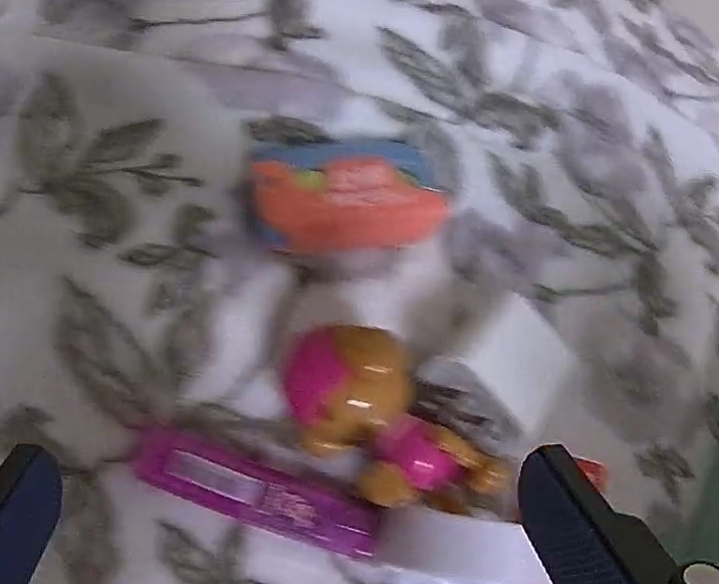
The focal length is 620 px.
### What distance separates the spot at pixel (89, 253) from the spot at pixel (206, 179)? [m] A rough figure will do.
0.05

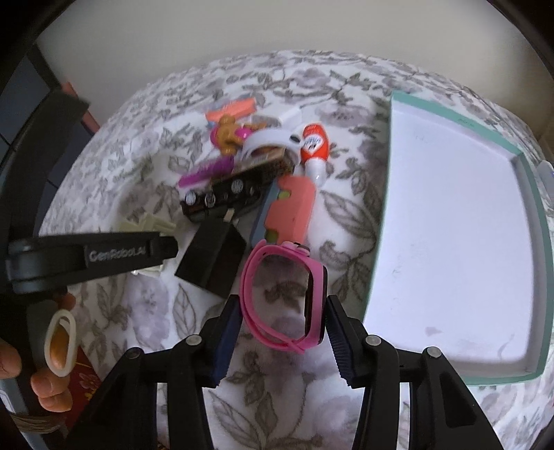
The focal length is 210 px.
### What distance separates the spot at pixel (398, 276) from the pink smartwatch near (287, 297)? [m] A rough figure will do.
0.09

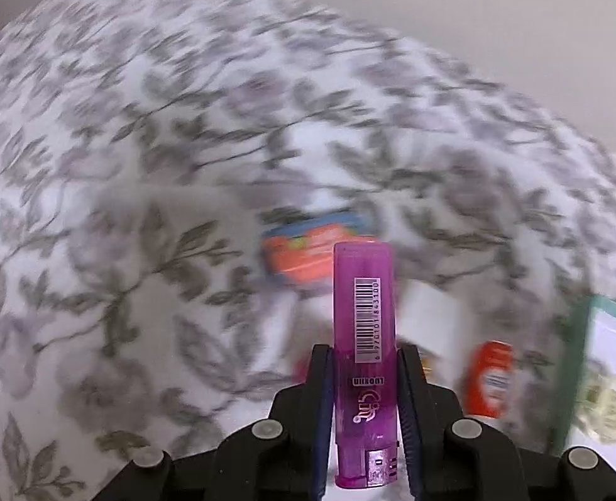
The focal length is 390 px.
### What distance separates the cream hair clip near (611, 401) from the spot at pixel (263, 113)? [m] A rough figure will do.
0.37

